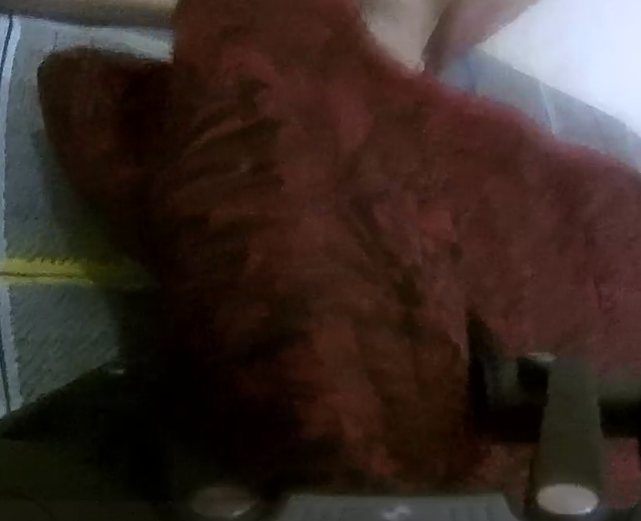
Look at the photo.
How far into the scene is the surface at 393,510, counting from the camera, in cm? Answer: 6.4
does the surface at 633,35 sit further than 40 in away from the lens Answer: no
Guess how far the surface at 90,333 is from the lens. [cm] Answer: 14.9
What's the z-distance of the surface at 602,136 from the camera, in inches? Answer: 20.1
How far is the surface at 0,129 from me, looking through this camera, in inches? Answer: 6.2
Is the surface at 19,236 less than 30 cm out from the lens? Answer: yes
